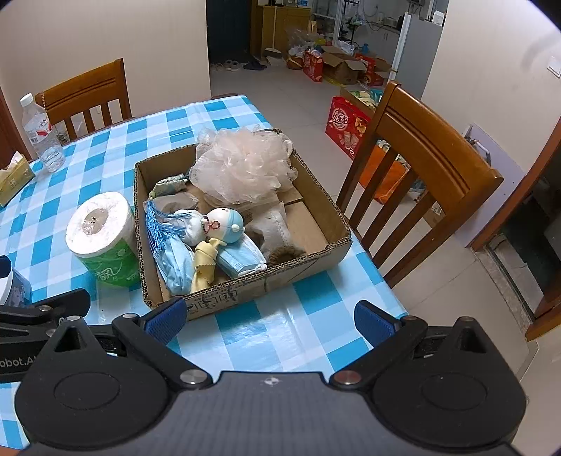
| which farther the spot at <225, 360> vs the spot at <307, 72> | spot at <307, 72> |
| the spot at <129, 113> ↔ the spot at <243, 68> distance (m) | 2.60 |
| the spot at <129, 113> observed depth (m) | 0.81 |
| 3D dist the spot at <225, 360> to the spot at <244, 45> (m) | 4.04 |
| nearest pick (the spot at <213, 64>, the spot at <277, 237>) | spot at <277, 237> |
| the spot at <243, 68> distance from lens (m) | 2.77 |
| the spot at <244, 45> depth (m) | 3.00 |
